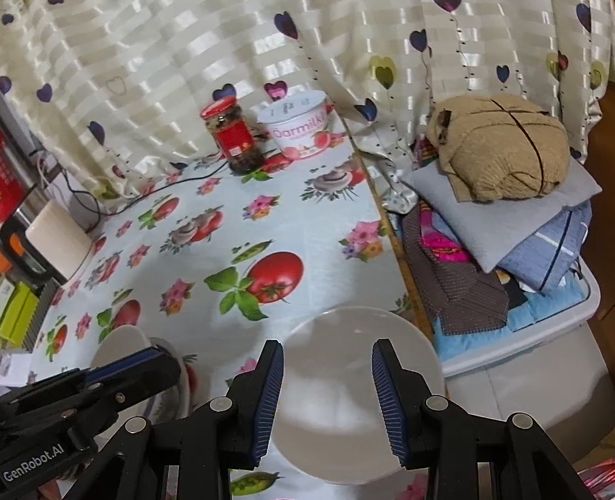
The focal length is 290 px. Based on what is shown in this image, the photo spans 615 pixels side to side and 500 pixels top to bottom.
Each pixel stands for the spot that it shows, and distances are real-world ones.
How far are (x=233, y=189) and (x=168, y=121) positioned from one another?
254 mm

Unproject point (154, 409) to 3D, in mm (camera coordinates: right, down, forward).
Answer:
(-128, 127, 190)

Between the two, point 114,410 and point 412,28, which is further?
point 412,28

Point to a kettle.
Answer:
(51,239)

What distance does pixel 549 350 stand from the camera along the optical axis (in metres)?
0.671

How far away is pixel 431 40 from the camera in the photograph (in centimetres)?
43.9

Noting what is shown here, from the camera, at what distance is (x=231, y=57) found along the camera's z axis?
44.4 cm

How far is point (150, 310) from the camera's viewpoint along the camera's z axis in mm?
350

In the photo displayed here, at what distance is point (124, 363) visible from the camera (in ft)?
0.437

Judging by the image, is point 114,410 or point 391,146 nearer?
point 114,410

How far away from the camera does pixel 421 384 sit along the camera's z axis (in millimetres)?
84

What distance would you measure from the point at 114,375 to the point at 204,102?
20.99 inches

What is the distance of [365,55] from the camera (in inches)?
18.69

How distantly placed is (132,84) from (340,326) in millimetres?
613

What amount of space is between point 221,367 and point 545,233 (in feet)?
1.852

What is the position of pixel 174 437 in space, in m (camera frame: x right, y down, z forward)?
(-0.039, 0.052, 0.064)

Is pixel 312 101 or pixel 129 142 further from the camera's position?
pixel 129 142

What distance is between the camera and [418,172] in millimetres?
578
